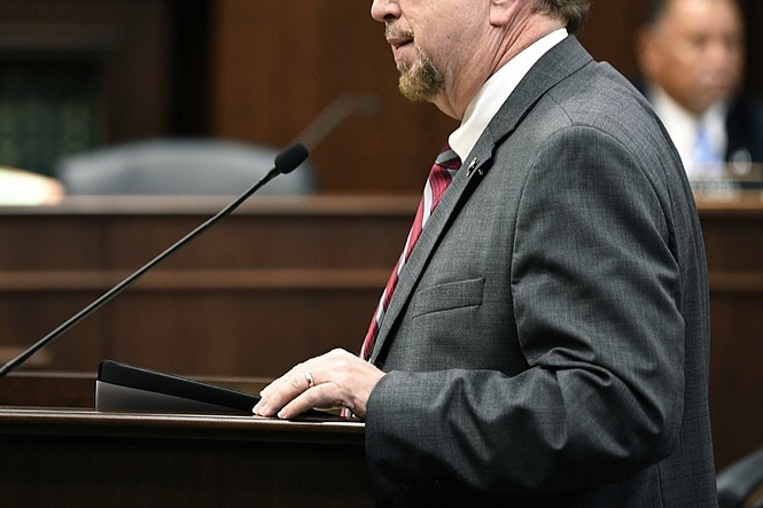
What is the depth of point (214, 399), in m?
4.94
